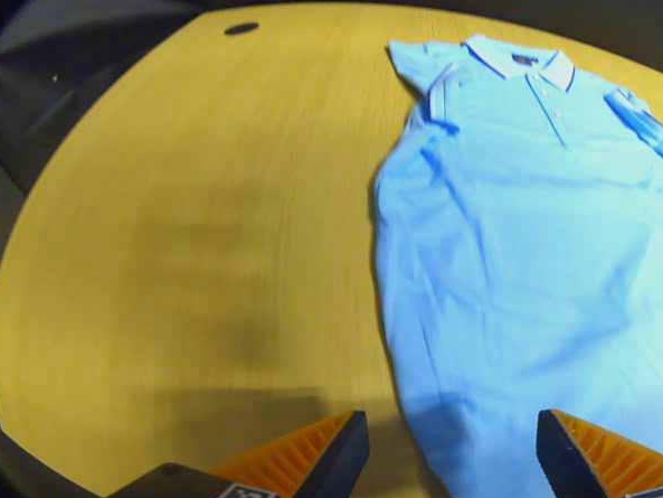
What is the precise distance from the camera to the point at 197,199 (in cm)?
27.1

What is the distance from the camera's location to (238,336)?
0.211 metres

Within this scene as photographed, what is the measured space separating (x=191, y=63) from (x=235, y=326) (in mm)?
411

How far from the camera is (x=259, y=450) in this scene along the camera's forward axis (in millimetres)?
109

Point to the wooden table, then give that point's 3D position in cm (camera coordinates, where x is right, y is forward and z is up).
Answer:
[190, 240], at (-10.6, 25.1, 0.8)

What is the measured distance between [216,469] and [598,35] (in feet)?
2.613

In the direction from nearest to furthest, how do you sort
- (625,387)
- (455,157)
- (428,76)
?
(625,387)
(455,157)
(428,76)

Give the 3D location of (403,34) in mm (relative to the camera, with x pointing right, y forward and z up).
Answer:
(70, 420, 347)

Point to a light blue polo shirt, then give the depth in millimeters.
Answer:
(559, 273), 209 millimeters

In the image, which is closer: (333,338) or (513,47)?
(333,338)

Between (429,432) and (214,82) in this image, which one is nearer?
(429,432)

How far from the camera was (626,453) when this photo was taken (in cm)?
6.6

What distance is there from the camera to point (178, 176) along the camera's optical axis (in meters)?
0.286

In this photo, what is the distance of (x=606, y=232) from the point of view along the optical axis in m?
0.225

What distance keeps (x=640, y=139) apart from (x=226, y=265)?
473 millimetres

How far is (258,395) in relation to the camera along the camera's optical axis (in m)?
0.190

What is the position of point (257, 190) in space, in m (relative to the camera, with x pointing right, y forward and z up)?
(-0.059, 0.270, 0.049)

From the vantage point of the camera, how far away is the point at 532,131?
0.975 ft

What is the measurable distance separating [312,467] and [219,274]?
0.535 feet
